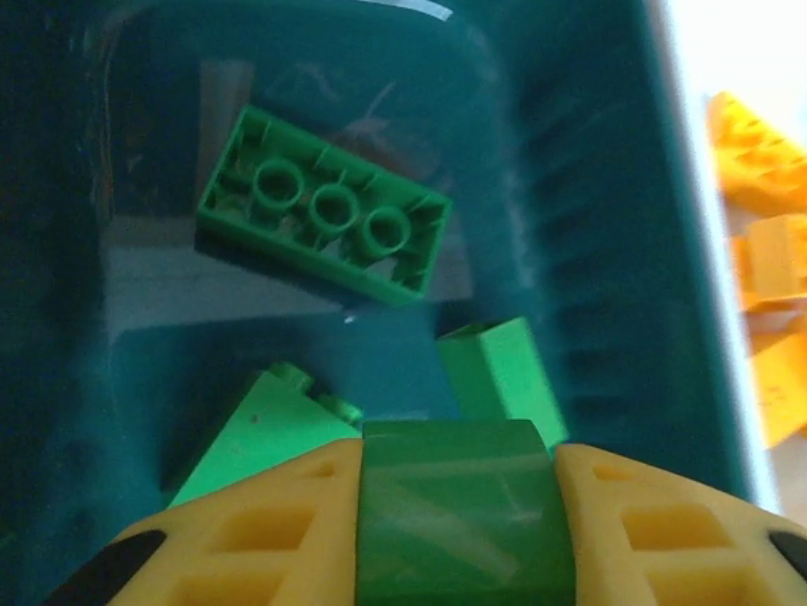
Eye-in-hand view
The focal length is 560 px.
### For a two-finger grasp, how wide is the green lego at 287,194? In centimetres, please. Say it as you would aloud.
Four centimetres.

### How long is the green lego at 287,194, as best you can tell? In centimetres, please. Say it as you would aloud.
Six centimetres.

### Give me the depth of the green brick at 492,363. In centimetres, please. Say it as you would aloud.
Sixteen centimetres.

